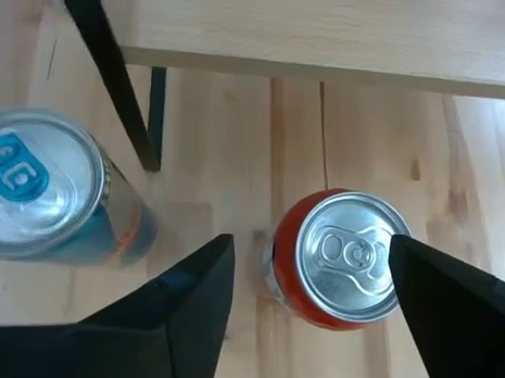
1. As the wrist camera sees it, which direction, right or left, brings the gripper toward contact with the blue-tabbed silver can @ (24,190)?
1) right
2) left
2
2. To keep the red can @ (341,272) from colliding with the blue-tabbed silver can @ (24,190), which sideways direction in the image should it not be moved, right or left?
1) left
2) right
1
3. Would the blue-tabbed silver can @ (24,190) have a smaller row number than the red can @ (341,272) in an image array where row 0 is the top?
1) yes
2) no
1
